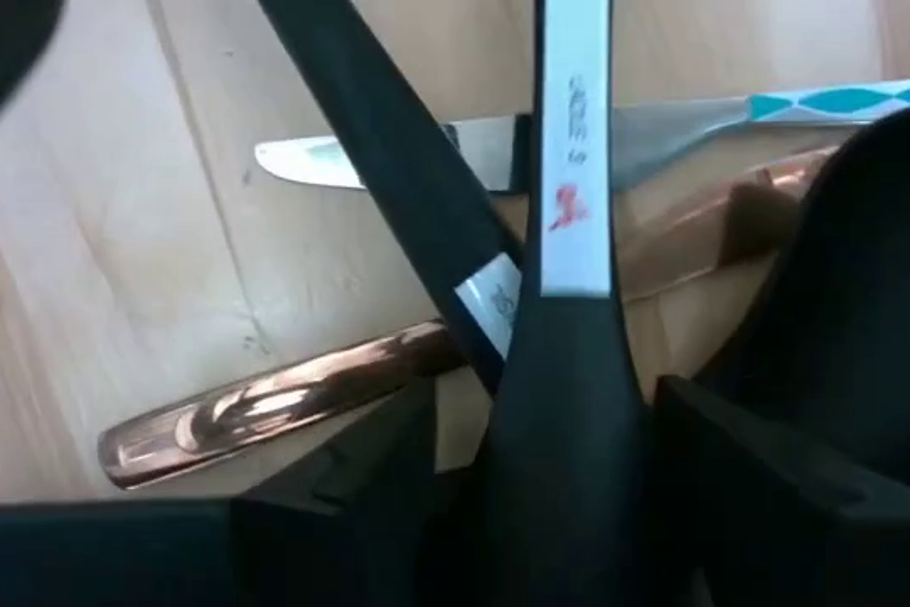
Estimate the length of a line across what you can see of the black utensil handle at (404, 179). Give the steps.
Actual size ≈ 1.8 cm
Edge pixels: (374, 197), (455, 150)
Apparent size = sqrt((455 - 374)^2 + (197 - 150)^2) = 94 px
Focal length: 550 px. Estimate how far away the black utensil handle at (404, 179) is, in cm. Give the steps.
Depth = focal length * actual size / apparent size = 550 * 1.8 / 94 = 10.5 cm
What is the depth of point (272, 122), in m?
0.12
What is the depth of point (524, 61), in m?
0.13
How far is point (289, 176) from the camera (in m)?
0.12
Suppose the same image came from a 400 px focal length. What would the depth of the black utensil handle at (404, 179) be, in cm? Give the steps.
Depth = focal length * actual size / apparent size = 400 * 1.8 / 94 = 7.7 cm
